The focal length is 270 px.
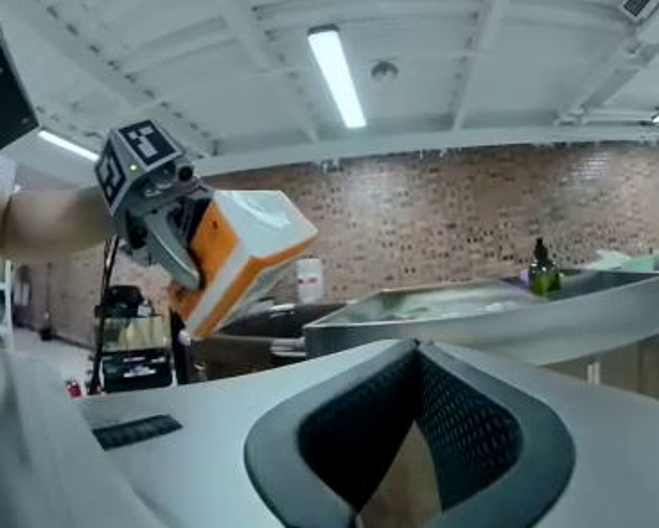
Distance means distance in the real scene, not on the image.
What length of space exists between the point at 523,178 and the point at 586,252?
166.4 centimetres

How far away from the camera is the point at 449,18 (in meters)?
1.83

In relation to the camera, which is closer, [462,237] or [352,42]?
[352,42]

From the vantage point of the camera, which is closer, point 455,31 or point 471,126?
point 455,31

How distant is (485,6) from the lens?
1.49 meters

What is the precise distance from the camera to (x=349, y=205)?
13.664ft

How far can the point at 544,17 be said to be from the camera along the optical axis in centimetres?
144.4

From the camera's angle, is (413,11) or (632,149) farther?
(632,149)

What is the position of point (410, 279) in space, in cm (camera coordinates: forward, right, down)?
(387.8, 116.2, 25.0)

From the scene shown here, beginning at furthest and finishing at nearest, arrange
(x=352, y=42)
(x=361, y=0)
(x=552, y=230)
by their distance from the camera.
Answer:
(x=552, y=230), (x=352, y=42), (x=361, y=0)

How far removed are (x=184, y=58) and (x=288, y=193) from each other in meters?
2.47

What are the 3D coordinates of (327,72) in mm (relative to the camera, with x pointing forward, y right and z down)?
(2154, -106, -1753)

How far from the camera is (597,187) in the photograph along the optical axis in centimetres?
303.7

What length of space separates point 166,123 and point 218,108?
87.3 centimetres

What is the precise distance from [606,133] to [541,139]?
1.51 m

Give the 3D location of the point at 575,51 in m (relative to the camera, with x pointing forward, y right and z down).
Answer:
(1.738, 2.942, -2.583)

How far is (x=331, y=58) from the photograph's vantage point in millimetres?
1951

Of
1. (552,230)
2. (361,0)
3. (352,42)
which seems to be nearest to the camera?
(361,0)

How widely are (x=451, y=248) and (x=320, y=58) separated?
3064 mm

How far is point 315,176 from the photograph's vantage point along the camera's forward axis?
4.34 metres

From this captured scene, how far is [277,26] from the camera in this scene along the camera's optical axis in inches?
84.83

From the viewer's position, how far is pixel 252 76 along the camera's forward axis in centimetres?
293.9

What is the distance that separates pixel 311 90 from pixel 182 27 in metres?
1.81
